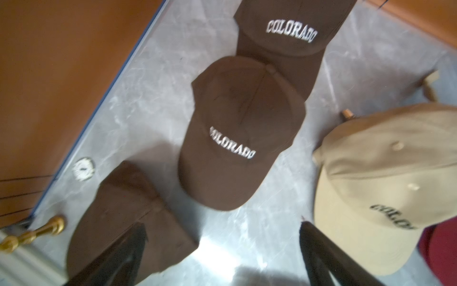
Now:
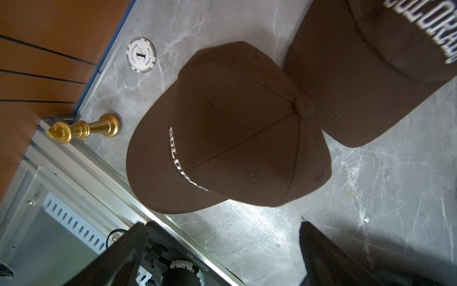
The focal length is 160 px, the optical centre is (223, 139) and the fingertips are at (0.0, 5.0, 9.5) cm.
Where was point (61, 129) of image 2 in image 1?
[8, 243]
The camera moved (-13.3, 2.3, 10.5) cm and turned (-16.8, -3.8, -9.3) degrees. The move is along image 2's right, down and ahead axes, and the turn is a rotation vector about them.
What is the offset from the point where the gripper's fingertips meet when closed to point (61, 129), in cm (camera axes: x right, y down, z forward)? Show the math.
Match in image 1: (8, 243)
Lens distortion: small, but non-square pixels can throw off triangulation
Estimated depth ≈ 16.5 cm
Right of the camera = (x − centre x) × depth ÷ focal length = (61 − 223) × 16.5 ÷ 160 = -16.7 cm
Down from the camera = (y − centre y) × depth ÷ focal length = (129 − 139) × 16.5 ÷ 160 = -1.0 cm
Offset = (right, down, depth) − fingertips = (-16.7, -1.0, 16.5) − (0.0, 5.0, 9.5) = (-16.7, -6.0, 7.0) cm
Between the fingers? no
